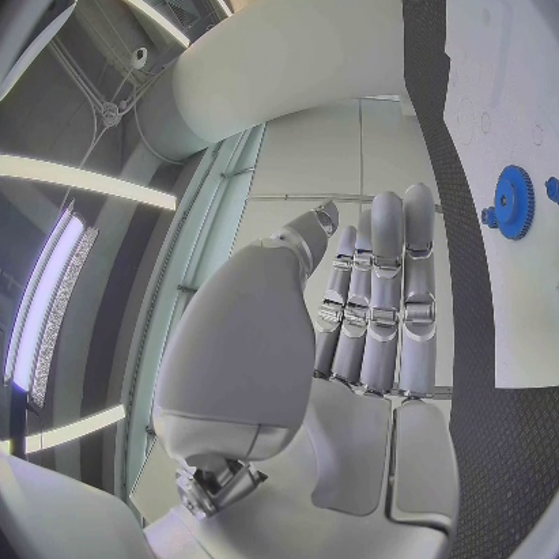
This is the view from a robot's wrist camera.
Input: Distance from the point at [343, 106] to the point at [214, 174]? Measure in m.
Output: roughly 1.455 m
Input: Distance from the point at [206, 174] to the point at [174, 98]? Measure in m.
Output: roughly 0.726 m
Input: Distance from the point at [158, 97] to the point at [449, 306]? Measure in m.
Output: roughly 2.529 m
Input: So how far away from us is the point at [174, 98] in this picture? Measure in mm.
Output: roughly 1204 mm
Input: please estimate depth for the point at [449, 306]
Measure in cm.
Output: roughly 72.8 cm
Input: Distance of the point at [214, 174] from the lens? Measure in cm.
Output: roughly 190.3 cm
